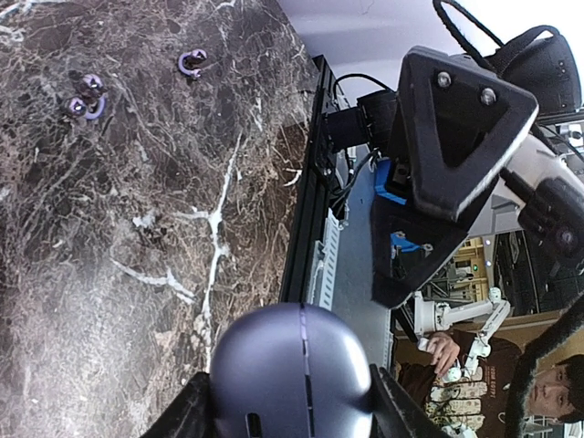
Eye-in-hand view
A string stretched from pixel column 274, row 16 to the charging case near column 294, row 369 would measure 49.5 cm.
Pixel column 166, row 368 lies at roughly 18.4 cm from the camera.
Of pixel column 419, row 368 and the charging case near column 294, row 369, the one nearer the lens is the charging case near column 294, row 369.
